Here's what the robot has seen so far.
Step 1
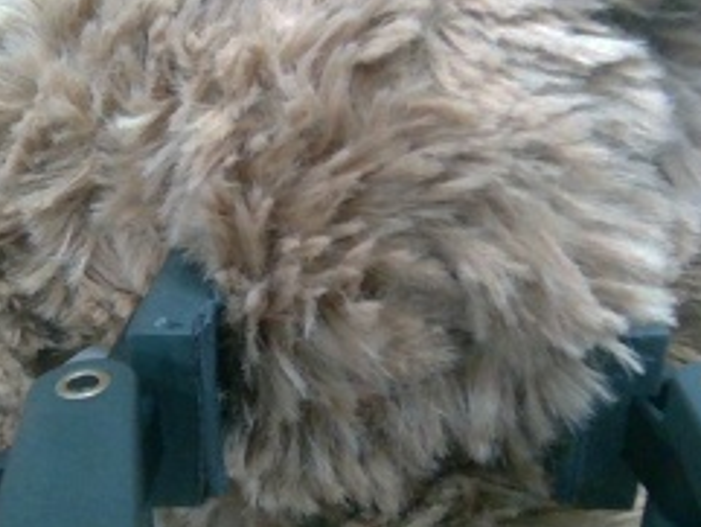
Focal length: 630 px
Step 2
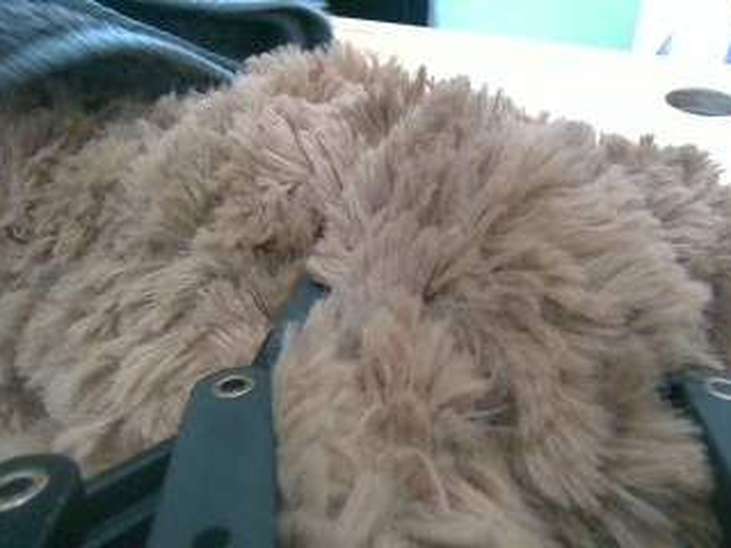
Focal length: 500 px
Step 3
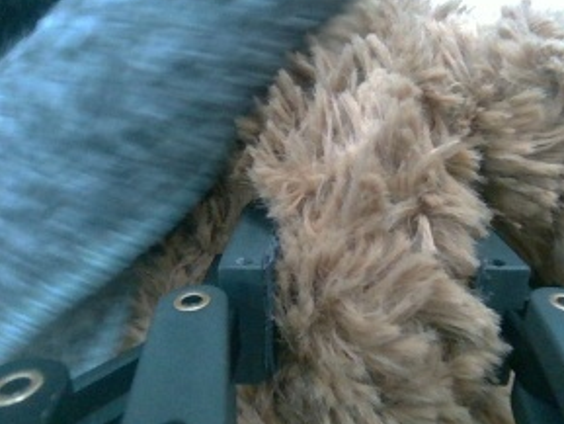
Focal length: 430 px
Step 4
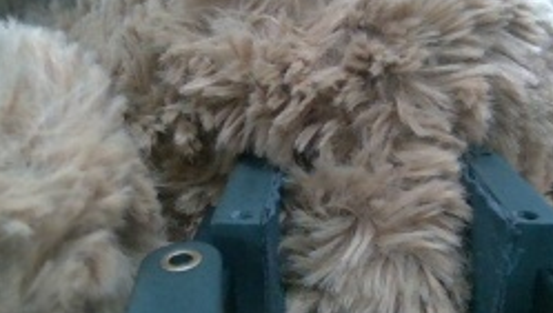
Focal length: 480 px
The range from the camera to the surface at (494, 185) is 0.078m.
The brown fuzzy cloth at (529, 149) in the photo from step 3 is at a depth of 0.079m.
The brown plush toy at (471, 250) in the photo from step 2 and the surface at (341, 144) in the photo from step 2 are 0.035m apart.
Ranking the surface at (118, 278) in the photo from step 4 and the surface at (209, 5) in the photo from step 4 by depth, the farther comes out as the surface at (209, 5) in the photo from step 4.
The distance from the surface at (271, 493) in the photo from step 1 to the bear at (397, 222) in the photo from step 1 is 0.037m.
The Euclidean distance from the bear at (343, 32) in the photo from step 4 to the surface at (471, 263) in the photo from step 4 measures 0.047m.
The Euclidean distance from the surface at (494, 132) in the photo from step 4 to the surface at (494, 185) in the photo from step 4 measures 0.016m.
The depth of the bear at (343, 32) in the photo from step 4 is 0.086m.
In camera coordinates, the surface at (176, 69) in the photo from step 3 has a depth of 0.115m.
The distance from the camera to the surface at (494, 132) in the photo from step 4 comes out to 0.089m.
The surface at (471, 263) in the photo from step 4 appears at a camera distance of 0.080m.
